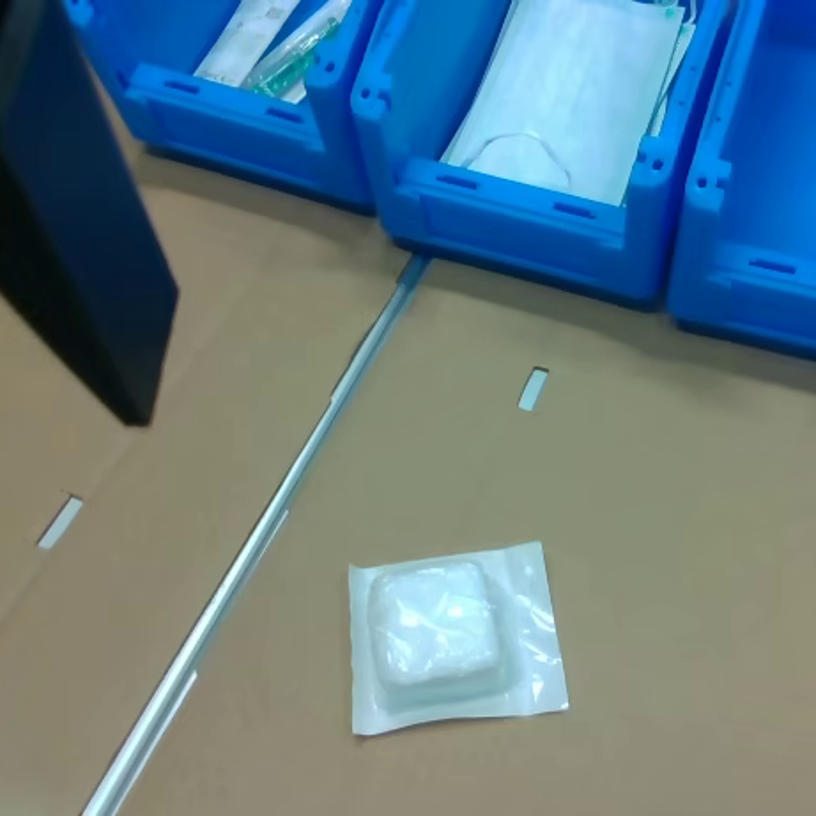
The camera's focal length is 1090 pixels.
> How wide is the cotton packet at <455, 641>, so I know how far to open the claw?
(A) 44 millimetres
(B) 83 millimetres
B
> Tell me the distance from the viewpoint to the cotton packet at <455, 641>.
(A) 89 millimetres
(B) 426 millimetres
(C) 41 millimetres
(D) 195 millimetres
B
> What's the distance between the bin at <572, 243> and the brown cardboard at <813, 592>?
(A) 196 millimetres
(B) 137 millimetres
A
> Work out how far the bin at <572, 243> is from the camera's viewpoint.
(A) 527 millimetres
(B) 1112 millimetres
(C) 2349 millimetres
A
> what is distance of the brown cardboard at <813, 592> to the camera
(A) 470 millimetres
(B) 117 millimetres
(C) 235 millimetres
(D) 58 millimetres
A
